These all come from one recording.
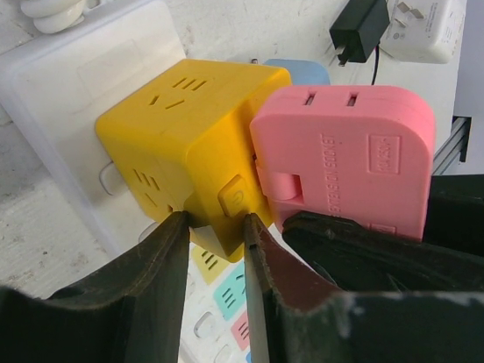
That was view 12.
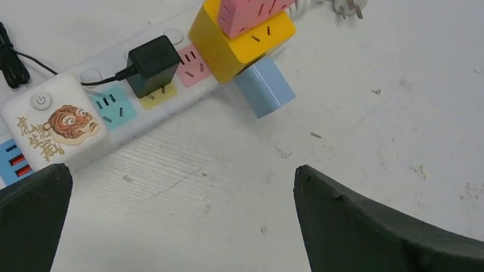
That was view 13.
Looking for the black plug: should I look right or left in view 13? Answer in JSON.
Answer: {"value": "left"}
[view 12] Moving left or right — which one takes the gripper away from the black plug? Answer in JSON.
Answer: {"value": "left"}
